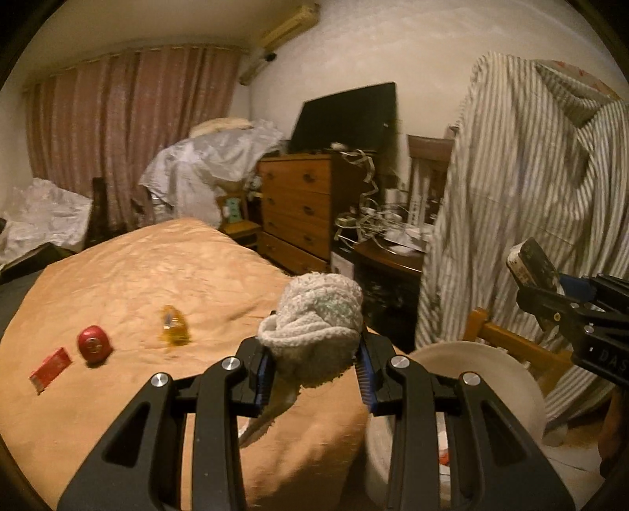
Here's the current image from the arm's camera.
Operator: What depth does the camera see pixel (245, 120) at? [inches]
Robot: about 82.2 inches
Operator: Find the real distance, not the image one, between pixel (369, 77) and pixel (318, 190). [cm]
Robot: about 89.7 centimetres
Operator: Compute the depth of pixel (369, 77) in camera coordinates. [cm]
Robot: about 123.1 centimetres
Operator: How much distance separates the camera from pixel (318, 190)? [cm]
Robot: about 126.8 centimetres
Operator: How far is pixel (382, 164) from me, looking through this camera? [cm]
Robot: about 129.2 centimetres
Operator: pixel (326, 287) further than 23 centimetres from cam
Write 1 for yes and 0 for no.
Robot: 0
